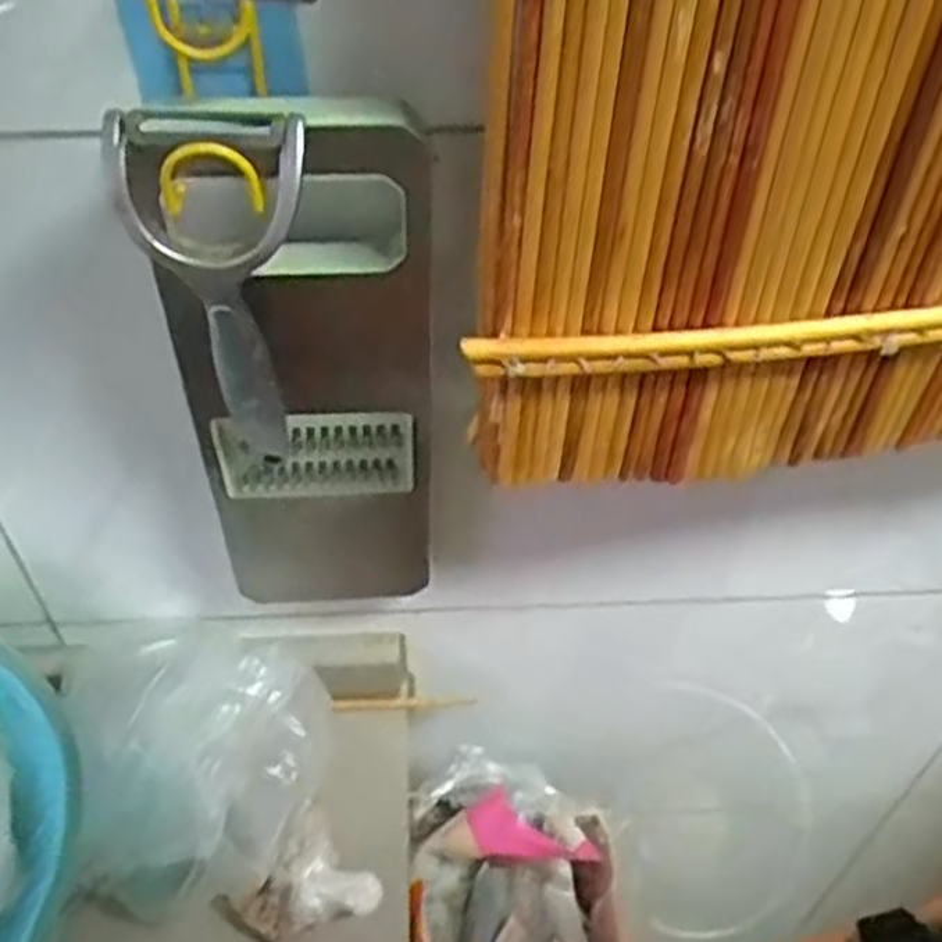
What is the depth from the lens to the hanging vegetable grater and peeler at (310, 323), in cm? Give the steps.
Edge pixels: (266, 99), (266, 604)
True span across the view ≈ 21.0 cm
Span in pixels = 604 - 99 = 505 px
Focal length ≈ 990 px
Depth = focal length × true span / span in pixels = 990 × 21.0 / 505 = 41.2 cm
